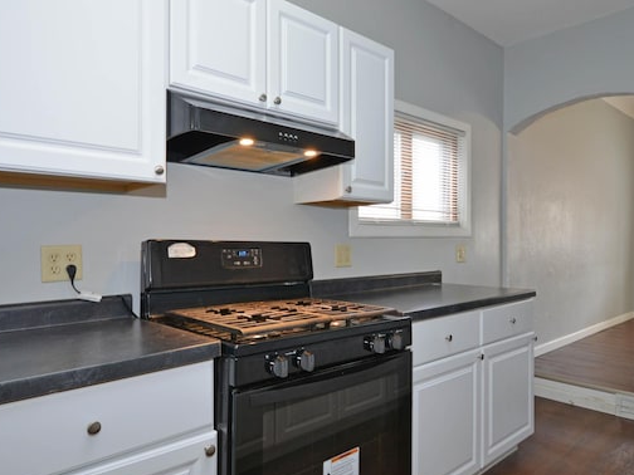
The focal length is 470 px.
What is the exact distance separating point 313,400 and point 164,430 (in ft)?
1.45

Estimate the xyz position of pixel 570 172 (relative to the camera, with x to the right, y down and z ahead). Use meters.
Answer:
(2.56, -0.65, 4.65)

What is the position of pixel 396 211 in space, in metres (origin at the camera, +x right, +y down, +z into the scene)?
(0.48, -0.15, 2.81)

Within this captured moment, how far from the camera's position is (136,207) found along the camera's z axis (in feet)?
5.83

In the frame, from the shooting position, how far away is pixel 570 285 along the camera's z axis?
4.64 meters

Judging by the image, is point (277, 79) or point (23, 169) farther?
point (277, 79)

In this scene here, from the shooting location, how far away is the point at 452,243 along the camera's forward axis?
3149 millimetres

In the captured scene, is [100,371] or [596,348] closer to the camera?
[100,371]

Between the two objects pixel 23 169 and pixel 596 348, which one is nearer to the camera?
pixel 23 169

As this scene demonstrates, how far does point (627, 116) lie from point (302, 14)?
5.88m

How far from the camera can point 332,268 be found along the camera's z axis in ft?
7.90

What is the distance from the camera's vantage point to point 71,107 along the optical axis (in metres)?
1.32

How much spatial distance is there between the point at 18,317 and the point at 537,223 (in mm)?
3837

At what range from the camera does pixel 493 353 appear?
2235 millimetres

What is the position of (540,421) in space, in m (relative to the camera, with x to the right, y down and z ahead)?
(1.44, 1.19, 2.99)

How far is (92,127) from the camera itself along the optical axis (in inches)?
53.4

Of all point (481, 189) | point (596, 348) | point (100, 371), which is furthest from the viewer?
point (596, 348)

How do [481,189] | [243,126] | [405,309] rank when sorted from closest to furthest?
[243,126]
[405,309]
[481,189]

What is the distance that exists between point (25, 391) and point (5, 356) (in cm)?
24

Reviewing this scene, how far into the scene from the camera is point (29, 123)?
1.26 metres

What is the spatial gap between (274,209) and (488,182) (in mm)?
1971

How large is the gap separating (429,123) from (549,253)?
2080 millimetres

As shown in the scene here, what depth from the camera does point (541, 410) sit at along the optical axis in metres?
3.19
